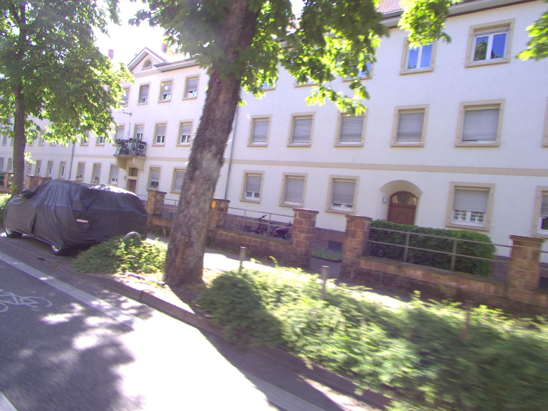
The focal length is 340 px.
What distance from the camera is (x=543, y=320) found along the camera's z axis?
5906 millimetres

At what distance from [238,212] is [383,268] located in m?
12.2

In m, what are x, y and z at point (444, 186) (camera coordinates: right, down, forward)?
(6.68, -0.73, 12.89)

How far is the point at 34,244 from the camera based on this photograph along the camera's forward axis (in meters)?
9.05

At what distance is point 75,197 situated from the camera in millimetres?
7783

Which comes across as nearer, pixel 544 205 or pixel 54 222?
pixel 54 222

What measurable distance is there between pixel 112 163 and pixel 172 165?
7616mm

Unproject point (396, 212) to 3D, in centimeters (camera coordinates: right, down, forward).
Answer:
(541, 31, 1463)

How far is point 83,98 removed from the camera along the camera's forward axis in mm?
10510

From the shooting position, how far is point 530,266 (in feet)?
20.9

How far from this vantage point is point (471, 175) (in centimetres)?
1237

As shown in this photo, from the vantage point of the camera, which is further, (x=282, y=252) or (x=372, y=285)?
(x=282, y=252)

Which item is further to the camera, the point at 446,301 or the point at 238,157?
the point at 238,157

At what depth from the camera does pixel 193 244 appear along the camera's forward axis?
5912 millimetres

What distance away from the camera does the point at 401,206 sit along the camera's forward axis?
14.5m

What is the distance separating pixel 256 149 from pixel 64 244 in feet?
40.8

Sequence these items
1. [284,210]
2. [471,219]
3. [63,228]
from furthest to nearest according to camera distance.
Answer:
[284,210] → [471,219] → [63,228]

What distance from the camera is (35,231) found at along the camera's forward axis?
841cm

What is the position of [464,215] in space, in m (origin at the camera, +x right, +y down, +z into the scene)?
(7.33, 0.38, 12.63)

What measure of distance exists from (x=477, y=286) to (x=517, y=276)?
73 centimetres

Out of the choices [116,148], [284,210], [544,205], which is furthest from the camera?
[116,148]

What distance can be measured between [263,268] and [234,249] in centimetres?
228

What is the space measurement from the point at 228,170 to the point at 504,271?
47.1 ft
